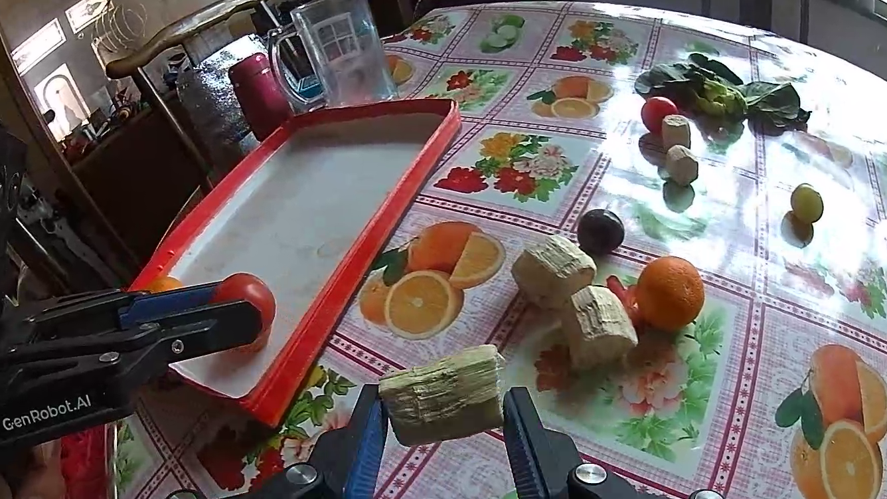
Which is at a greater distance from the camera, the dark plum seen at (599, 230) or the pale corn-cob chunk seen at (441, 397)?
The dark plum, it's more distant.
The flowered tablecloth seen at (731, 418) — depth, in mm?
141 mm from the camera.
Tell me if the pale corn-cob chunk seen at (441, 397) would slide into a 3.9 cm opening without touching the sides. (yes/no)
yes
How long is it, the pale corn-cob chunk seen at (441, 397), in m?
It's about 0.033 m long.
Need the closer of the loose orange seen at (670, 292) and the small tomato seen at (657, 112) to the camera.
The loose orange.
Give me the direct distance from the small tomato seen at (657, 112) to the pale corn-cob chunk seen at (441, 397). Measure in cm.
Best guess: 28.5 cm.
